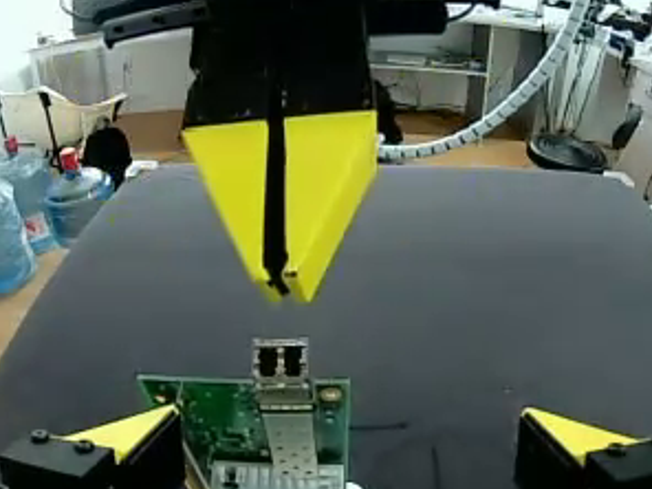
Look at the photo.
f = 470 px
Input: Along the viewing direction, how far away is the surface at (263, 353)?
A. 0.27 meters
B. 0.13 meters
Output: B
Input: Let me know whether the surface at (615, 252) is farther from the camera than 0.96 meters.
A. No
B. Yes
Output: A
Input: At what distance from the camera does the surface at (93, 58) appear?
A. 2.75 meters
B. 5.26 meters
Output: A
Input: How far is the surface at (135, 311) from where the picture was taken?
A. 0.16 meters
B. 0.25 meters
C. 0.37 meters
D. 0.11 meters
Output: C
